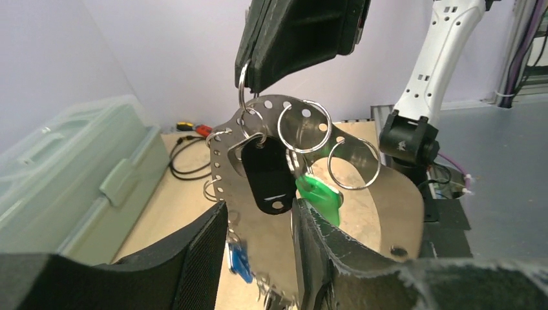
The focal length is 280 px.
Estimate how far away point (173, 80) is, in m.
0.844
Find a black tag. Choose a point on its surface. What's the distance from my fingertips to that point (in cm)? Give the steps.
Where the fingertips would meet: at (263, 203), depth ≈ 14.8 cm
Black tag: at (271, 179), depth ≈ 14.0 cm
Forward = object depth − fingertip depth = 14.0 − 14.8 = -0.8 cm
Right of the fingertips ≈ 0.4 cm
Down from the fingertips ≈ -1.3 cm
Total distance = √(forward² + right² + down²) = √((-0.8)² + 0.4² + (-1.3)²) = 1.6 cm
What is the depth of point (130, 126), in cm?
63.8
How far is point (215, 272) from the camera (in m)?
0.110
